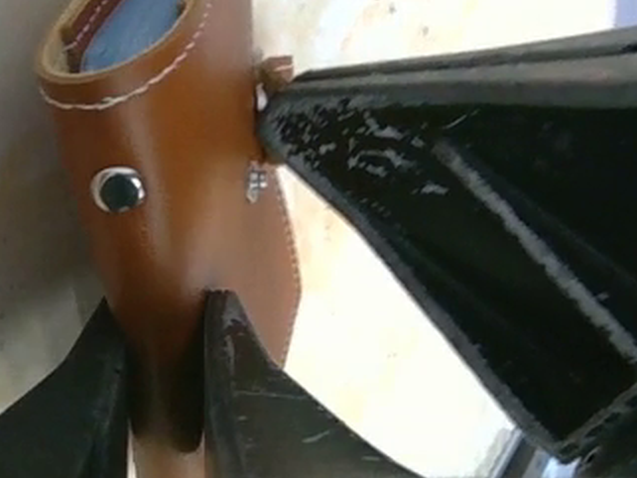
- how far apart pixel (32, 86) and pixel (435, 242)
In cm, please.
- 7.5 cm
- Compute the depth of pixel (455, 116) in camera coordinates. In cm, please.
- 14.7 cm
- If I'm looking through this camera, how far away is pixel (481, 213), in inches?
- 6.0 in
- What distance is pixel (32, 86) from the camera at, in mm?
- 132 mm
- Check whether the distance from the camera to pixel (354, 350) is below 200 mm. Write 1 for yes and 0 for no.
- 0
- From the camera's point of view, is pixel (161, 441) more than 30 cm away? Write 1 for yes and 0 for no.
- 0
